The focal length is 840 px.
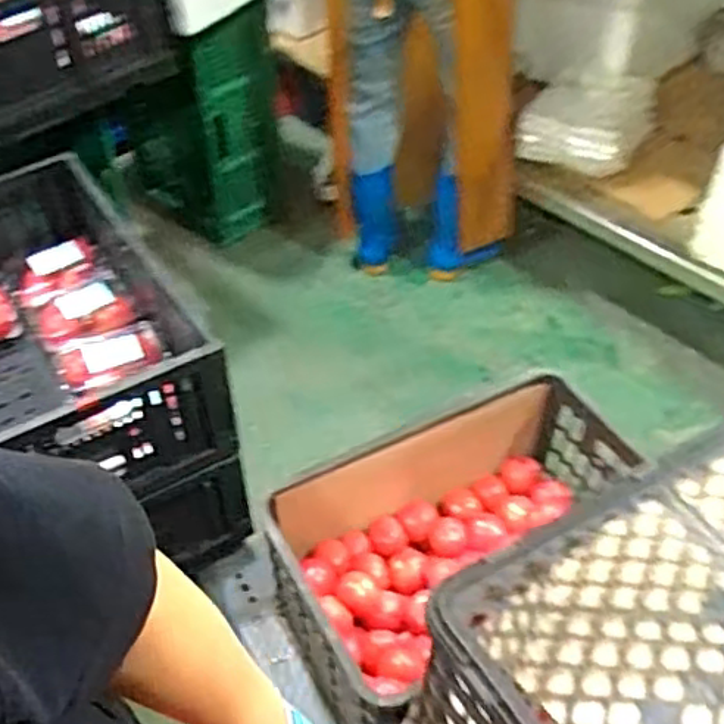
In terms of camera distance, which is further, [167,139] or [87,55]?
[167,139]

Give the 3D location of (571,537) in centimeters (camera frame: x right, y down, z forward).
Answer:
(17.1, 14.6, 69.5)

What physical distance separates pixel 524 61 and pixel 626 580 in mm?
1570

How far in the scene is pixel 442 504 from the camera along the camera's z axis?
4.154 ft

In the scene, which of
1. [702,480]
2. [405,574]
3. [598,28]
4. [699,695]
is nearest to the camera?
[699,695]

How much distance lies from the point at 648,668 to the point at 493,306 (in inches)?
57.57

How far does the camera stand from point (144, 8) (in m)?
1.570

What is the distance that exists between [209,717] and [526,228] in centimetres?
178.2

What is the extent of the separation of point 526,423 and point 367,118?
3.060 ft

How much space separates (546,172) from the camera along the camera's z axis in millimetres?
1962

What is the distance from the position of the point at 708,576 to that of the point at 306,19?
1964mm

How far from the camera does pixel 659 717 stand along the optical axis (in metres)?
0.593

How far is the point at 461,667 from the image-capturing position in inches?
24.34

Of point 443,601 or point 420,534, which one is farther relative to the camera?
point 420,534

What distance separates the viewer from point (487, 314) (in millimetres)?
2028

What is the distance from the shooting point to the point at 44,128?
1.421 m

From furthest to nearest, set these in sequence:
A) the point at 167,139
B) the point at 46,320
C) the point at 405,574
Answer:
1. the point at 167,139
2. the point at 46,320
3. the point at 405,574

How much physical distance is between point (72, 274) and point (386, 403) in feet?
2.269

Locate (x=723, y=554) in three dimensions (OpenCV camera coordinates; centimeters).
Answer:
(29.0, 15.7, 69.4)

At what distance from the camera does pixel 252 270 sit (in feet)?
7.050

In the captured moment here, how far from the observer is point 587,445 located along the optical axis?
1.230 metres

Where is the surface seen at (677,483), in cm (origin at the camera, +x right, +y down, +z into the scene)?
(26.9, 10.6, 74.0)

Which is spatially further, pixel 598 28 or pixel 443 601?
pixel 598 28
